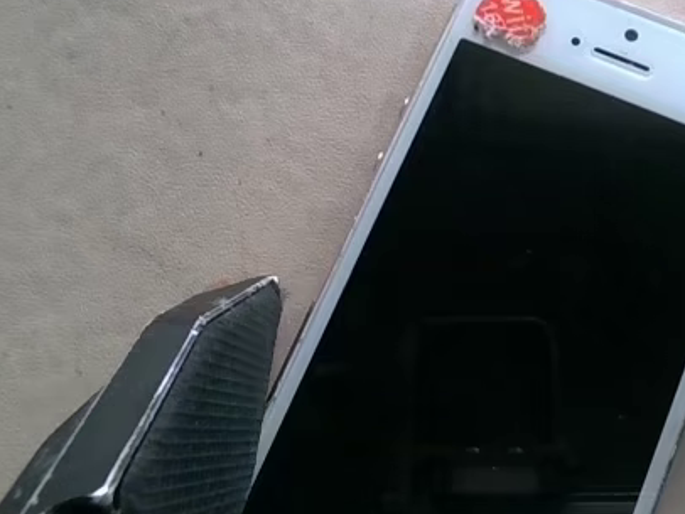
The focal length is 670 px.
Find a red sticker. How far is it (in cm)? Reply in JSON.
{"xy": [510, 16], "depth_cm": 11.1}
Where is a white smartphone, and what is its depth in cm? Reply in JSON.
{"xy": [488, 380], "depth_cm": 9.8}
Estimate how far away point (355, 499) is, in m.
0.095
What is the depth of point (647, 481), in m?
0.095
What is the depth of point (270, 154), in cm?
11.0
